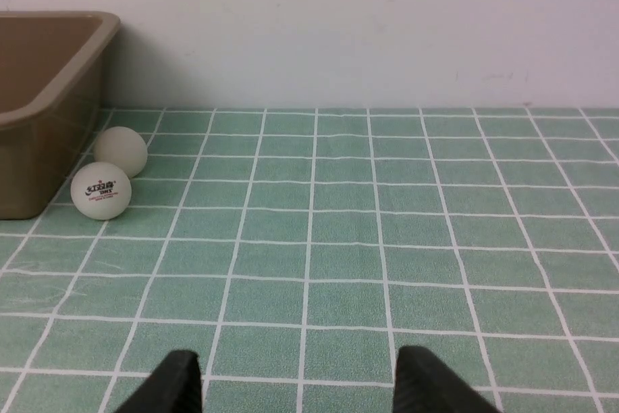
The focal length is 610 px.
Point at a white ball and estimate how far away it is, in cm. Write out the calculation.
Location: (119, 144)
Opposite edges: (98, 136), (146, 161)
Span in the image = √((146 - 98)² + (161 - 136)²) = 54 px
Physical span ≈ 3.9 cm
Depth = focal length × physical span / span in the image = 610 × 3.9 / 54 = 44.1 cm
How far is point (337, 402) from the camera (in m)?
0.295
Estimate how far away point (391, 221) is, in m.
0.417
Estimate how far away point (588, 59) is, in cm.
52.7
